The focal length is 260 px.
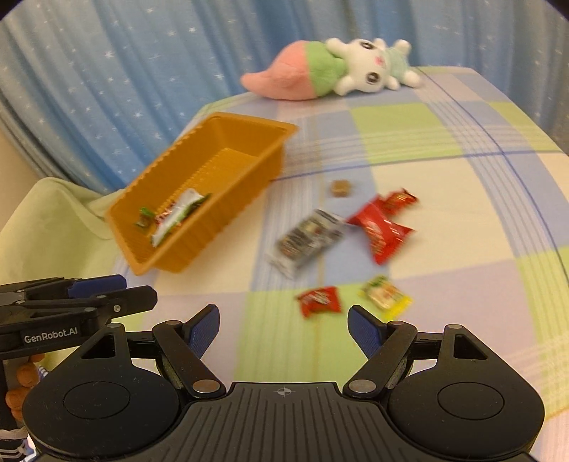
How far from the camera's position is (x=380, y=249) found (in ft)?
0.810

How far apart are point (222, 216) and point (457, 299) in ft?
0.920

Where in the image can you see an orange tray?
(248,119)

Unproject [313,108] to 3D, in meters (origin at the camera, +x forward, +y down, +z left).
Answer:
(0.477, -0.273, -0.060)

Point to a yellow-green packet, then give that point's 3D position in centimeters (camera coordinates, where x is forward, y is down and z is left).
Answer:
(385, 296), at (22.1, 4.5, -9.0)

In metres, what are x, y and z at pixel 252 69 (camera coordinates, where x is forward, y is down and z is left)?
(0.650, -0.515, 0.090)

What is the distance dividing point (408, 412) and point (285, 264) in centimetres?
22.3

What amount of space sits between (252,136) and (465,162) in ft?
1.048

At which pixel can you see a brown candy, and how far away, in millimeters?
(341,187), 317 millimeters

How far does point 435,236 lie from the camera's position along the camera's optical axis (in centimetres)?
24.9

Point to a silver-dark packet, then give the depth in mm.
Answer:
(307, 242), 269 mm

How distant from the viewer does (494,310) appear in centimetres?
18.4

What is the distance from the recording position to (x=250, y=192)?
346 mm

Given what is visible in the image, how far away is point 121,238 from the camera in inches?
11.99

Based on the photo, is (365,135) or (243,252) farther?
(365,135)

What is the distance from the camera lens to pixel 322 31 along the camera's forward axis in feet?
1.640

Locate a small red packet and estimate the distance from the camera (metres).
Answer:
(318, 300), 0.234 metres

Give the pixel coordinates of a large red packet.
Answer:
(384, 227)

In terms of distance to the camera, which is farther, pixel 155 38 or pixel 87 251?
pixel 87 251

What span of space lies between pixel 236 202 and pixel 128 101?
2.419ft

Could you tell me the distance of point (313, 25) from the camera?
0.492m

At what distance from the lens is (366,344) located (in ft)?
0.347

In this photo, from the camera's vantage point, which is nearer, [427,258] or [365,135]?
[427,258]
